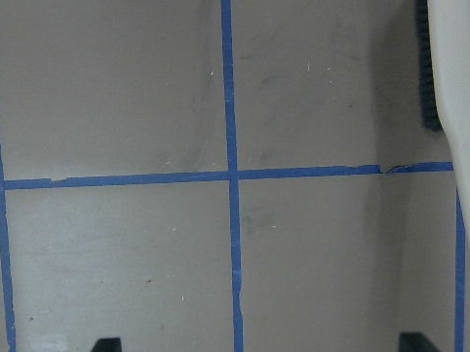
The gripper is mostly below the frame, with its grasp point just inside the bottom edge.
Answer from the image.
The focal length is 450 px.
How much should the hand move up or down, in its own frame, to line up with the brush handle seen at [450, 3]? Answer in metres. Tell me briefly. It's 0.194 metres up in the gripper's frame.
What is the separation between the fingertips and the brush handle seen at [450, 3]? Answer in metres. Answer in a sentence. From the end effector fingertips to the brush handle seen at [450, 3] it is 0.387 metres.
